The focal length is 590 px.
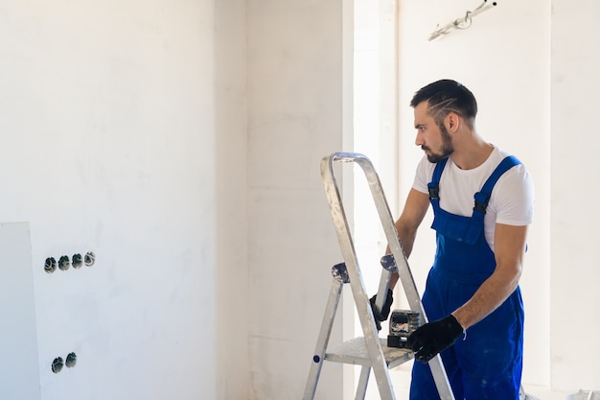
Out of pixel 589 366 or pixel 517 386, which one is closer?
pixel 517 386

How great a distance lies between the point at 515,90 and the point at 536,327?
4.21 ft

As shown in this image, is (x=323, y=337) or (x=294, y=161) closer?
(x=323, y=337)

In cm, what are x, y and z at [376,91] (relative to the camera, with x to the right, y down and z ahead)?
(65, -93, 508)

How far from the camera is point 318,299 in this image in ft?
9.50

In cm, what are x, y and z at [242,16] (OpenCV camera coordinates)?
(-29, -92, 298)

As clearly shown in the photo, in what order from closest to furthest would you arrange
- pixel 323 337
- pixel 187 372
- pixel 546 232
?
pixel 323 337 < pixel 187 372 < pixel 546 232

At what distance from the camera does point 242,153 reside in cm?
299

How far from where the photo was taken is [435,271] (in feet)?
6.57

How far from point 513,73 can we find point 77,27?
7.50 feet

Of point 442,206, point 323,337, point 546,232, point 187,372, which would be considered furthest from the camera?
point 546,232

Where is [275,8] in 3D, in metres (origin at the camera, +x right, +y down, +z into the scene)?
(-0.12, -0.95, 2.93)

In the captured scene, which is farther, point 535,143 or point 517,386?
point 535,143

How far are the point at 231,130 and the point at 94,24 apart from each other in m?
1.00

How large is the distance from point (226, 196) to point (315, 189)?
1.43ft

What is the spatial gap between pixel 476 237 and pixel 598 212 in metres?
1.45

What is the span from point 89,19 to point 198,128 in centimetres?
77

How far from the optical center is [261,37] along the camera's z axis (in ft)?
9.75

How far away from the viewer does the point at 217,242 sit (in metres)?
2.81

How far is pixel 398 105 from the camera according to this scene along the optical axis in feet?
12.0

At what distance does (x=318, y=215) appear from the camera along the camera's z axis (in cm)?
288

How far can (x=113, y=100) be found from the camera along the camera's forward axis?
2104 millimetres

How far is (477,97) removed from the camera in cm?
331
